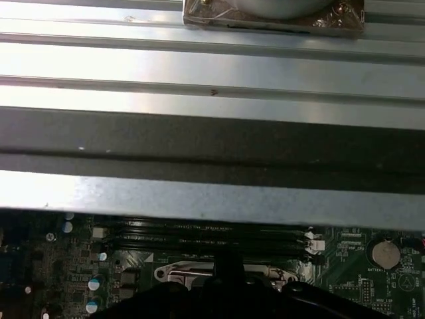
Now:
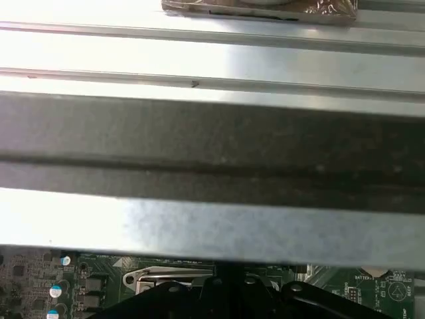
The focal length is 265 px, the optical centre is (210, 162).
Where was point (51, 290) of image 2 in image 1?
[89, 283]
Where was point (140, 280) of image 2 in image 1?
[170, 274]
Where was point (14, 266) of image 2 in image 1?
[54, 262]
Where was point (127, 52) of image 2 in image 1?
[151, 63]
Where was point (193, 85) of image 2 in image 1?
[212, 93]
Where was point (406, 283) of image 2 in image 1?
[415, 275]
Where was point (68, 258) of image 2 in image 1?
[104, 254]
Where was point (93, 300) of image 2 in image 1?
[127, 293]
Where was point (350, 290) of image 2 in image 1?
[364, 281]
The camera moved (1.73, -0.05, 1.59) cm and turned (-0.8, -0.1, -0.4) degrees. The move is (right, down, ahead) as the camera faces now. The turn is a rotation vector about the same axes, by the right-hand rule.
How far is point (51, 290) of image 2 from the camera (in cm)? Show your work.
Same point in image 1: (89, 283)
Lens distortion: small
Corrected for the turn = (89, 283) rotated by (0.8, 0.1, 0.4) degrees = (89, 278)
Disparity in x = 89 - 51 = 38 px
Pixels from centre = 89 - 210 = -121 px
Depth = (focal length * move right - pixels from centre * move ahead) / disparity = (265 * 1.73 - (-121) * 1.59) / 38 = (458.45 - (-192.39)) / 38 = 650.84 / 38 = 17.1 cm
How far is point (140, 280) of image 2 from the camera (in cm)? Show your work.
Same point in image 1: (170, 274)
Lens distortion: small
Corrected for the turn = (170, 274) rotated by (0.8, 0.1, 0.4) degrees = (170, 269)
Disparity in x = 170 - 140 = 30 px
Pixels from centre = 170 - 210 = -40 px
Depth = (focal length * move right - pixels from centre * move ahead) / disparity = (265 * 1.73 - (-40) * 1.59) / 30 = (458.45 - (-63.6)) / 30 = 522.05 / 30 = 17.4 cm
